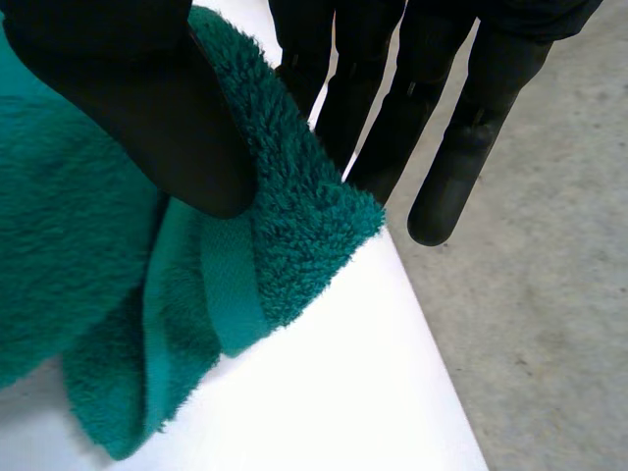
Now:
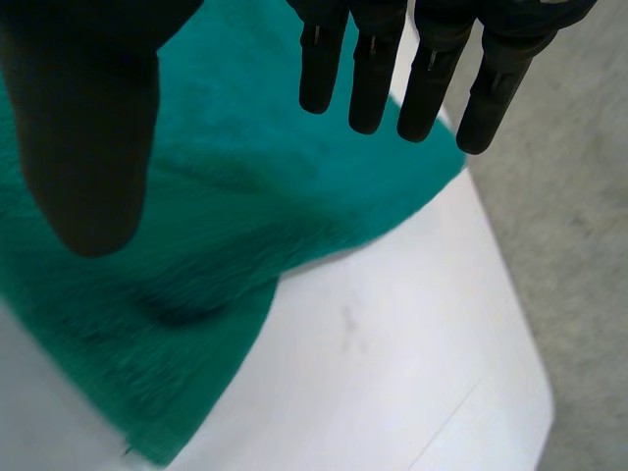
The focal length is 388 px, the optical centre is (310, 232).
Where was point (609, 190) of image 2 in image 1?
[543, 336]
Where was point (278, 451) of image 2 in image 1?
out of view
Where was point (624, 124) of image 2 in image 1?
[548, 280]
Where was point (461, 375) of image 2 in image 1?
out of view
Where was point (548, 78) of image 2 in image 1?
[484, 236]
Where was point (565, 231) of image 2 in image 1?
[511, 370]
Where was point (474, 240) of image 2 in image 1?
[434, 384]
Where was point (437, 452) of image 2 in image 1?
out of view
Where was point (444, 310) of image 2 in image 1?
out of view
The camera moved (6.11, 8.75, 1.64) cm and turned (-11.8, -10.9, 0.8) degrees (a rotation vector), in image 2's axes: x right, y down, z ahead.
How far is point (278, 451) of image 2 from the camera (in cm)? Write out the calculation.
In image 1: out of view, so can't triangulate
Depth by eye ~ 20.2 cm
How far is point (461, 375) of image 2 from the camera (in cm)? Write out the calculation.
In image 1: out of view, so can't triangulate
Depth by eye ~ 36.3 cm
